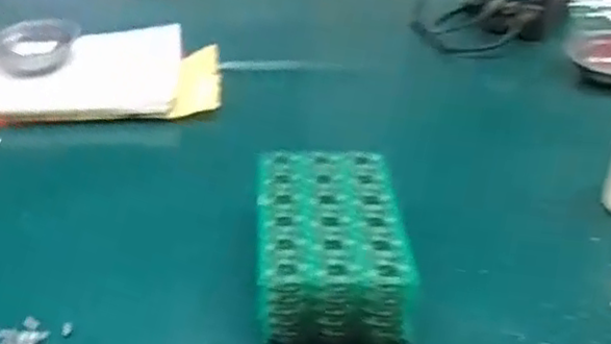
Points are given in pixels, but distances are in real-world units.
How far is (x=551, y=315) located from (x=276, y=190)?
0.864ft

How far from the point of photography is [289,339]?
590mm

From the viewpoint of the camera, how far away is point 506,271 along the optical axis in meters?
0.703

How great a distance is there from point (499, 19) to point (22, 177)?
0.767 metres

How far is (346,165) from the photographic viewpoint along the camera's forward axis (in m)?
0.712

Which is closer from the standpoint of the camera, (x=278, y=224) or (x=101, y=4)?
(x=278, y=224)

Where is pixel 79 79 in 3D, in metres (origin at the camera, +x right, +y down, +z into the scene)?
(-0.342, -0.140, 1.042)

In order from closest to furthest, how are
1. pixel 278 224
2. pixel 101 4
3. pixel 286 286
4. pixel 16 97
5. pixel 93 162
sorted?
pixel 286 286, pixel 278 224, pixel 93 162, pixel 16 97, pixel 101 4

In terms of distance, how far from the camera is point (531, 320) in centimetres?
63.4

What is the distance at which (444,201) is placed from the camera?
2.795 ft

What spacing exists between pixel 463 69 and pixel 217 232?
1.721 ft

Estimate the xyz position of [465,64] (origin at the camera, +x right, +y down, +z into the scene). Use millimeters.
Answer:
(245, -166, 1153)

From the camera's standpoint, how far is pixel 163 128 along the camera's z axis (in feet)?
3.075

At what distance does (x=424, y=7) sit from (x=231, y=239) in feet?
2.302

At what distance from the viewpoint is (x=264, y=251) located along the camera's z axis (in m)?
0.584

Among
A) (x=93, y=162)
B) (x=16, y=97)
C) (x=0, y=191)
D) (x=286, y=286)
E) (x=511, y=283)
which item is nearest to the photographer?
(x=286, y=286)

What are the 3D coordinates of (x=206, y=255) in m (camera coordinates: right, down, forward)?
(-0.114, 0.097, 0.802)

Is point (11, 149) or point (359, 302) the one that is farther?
point (11, 149)

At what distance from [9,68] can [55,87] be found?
72mm

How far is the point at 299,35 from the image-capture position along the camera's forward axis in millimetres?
1414

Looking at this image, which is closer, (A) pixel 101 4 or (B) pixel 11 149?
(B) pixel 11 149

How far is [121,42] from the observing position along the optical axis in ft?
3.502

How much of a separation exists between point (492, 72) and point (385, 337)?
0.655 meters
